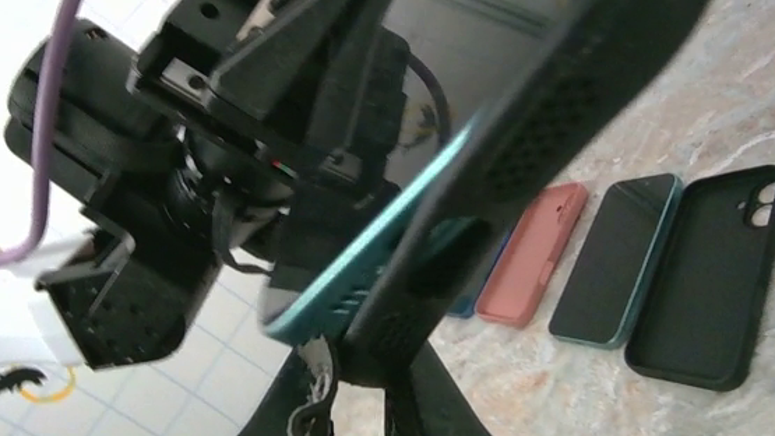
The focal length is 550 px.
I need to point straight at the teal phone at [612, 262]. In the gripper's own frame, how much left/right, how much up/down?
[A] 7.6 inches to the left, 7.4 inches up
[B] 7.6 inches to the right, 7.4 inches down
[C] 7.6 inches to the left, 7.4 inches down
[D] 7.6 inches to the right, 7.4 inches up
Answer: B
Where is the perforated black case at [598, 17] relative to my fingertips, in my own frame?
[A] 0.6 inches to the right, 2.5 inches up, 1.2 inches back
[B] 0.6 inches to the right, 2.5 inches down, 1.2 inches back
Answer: A
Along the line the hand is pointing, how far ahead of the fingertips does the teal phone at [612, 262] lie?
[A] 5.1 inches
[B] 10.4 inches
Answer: B
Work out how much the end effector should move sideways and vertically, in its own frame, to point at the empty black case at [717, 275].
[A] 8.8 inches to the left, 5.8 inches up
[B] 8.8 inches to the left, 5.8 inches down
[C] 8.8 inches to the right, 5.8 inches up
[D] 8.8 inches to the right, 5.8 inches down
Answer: D
